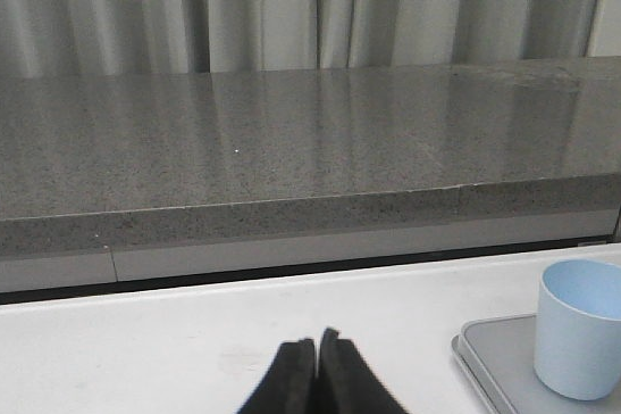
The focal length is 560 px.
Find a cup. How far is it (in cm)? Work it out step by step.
Position in the image: (607, 306)
Endpoints: (551, 388), (612, 265)
Span in the image = sqrt((612 - 551)^2 + (388 - 265)^2) = 137 px
True span ≈ 10.0 cm
Depth = focal length * true span / span in the image = 560 * 10.0 / 137 = 40.9 cm
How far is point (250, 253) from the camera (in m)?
0.608
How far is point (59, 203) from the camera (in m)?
0.568
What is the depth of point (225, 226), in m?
0.579
